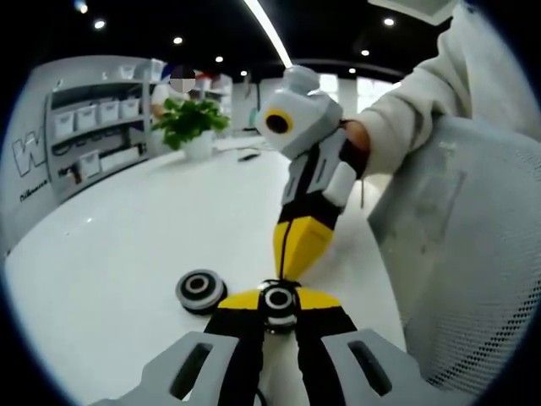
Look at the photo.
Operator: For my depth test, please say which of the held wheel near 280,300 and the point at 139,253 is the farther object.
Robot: the point at 139,253
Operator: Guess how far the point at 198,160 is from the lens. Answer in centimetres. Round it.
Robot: ~73 cm
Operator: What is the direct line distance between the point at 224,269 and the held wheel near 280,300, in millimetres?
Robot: ~74 mm
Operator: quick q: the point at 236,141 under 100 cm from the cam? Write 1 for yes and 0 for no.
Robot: 0
